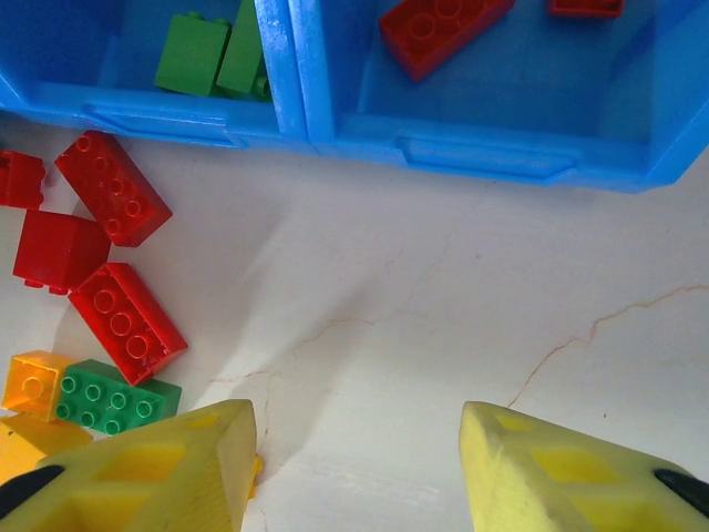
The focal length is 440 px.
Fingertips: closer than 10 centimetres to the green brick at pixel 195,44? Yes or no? No
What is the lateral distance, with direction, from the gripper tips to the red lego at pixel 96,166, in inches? About 5.8 inches left, I think.
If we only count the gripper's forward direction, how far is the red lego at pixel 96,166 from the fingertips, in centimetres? 17.2 centimetres ahead.
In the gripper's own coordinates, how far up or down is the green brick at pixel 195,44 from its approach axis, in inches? Go 2.9 inches up.
